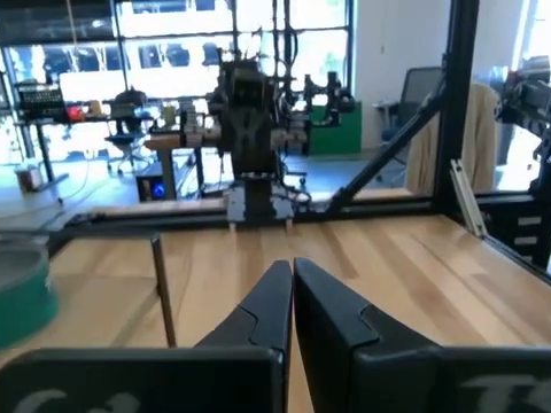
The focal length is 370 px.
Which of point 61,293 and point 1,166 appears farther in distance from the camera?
point 1,166

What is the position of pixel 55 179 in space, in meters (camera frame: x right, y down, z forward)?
(-2.380, -0.293, 3.876)

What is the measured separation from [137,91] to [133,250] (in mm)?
3233

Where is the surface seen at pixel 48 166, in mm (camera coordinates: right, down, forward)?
(-2329, -408, 3674)

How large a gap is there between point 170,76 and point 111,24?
803 millimetres

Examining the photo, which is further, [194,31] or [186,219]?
[194,31]

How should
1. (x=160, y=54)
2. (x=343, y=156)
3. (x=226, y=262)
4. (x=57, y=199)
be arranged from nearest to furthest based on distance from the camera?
(x=226, y=262) < (x=57, y=199) < (x=160, y=54) < (x=343, y=156)

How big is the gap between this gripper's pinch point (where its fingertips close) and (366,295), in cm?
39.9

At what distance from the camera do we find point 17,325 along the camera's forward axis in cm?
18.0

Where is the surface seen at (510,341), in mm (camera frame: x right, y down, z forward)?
(243, 140, 395)

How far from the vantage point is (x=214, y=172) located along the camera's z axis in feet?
10.048

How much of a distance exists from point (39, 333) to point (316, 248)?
1.538 feet

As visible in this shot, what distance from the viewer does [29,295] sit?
184 millimetres

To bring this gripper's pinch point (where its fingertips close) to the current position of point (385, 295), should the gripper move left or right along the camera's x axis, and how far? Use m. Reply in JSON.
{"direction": "right", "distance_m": 0.135}

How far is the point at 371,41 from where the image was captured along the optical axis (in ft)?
13.921

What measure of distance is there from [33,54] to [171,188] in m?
2.862

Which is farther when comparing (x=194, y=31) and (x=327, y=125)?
(x=194, y=31)

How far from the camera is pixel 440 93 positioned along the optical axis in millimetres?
672

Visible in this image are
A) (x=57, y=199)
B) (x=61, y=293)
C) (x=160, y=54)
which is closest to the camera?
(x=61, y=293)

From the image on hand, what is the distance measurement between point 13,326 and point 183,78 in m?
3.992

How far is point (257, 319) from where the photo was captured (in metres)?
0.068

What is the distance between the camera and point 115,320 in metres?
0.199

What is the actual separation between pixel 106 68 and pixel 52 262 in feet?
12.308

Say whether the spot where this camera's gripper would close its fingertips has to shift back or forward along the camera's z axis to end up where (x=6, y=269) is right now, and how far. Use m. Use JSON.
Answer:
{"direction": "forward", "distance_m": 0.081}

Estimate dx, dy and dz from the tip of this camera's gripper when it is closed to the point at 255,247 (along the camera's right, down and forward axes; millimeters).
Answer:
(-39, 48, 516)

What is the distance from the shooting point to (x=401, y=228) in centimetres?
68.1

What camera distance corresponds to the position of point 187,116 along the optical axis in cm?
52.1
